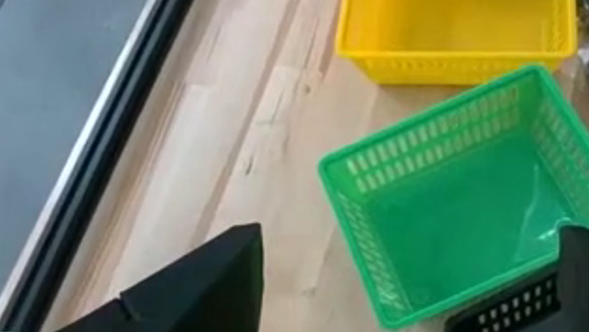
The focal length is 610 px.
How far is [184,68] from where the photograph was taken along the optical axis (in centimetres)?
50.0

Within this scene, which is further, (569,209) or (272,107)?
(272,107)

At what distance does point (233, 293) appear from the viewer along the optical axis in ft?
0.30

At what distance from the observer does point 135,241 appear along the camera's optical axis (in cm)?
44.9

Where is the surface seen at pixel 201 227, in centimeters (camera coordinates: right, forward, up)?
(-6.4, 43.9, -4.4)

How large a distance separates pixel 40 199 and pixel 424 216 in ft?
4.43

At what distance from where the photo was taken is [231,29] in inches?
19.84

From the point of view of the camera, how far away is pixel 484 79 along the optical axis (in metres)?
0.40

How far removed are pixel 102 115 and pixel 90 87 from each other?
123.4cm

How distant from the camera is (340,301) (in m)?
0.39

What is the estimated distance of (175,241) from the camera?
0.44m

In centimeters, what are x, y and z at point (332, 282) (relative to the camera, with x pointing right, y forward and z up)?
(2.6, 39.7, -7.6)

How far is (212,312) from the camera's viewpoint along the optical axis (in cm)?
8.2

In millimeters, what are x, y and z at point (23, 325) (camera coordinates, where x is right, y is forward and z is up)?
(-184, 435, -109)

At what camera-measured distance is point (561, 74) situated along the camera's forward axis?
16.01 inches

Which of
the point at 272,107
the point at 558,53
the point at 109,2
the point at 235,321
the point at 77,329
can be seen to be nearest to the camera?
the point at 77,329

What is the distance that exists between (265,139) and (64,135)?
128.2 cm

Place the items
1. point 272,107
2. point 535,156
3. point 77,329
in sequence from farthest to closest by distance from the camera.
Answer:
point 272,107, point 535,156, point 77,329

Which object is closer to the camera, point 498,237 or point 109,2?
point 498,237

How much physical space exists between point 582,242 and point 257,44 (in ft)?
1.37

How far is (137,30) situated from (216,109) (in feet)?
0.35

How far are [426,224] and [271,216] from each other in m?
0.11

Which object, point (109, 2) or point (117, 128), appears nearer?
point (117, 128)
